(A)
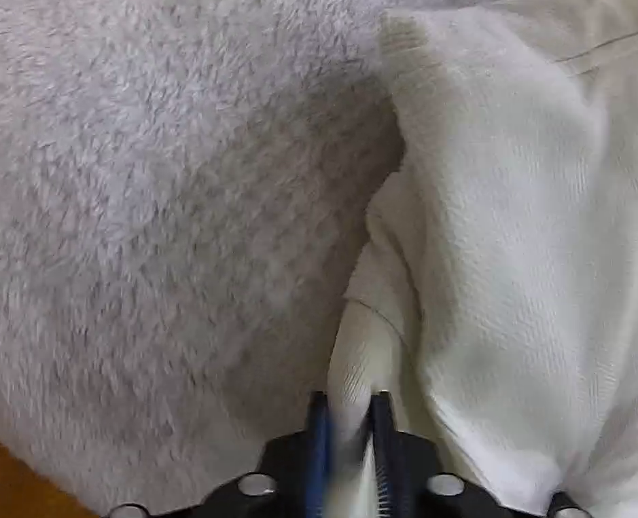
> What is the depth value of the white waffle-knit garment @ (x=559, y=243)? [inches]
4.8 inches
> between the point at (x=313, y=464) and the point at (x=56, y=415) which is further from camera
the point at (x=56, y=415)
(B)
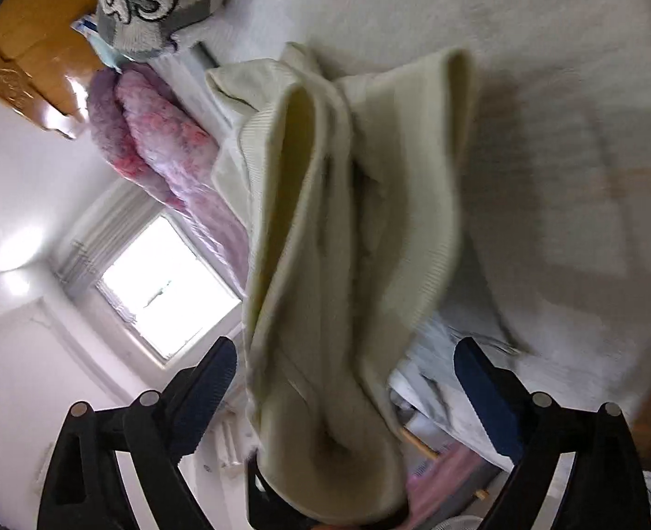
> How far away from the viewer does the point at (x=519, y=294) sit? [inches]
6.8 inches
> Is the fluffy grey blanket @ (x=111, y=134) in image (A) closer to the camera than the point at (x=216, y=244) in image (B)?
yes
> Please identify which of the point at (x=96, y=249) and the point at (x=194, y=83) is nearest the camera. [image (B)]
the point at (x=194, y=83)
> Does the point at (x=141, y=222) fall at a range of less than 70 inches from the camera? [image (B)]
no
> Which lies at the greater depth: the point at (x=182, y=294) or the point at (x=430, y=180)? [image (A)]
the point at (x=182, y=294)
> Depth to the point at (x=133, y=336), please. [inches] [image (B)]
114.2 inches
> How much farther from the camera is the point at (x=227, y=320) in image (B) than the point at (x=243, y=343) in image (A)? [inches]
123.4 inches
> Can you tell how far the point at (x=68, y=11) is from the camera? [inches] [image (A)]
4.2 inches
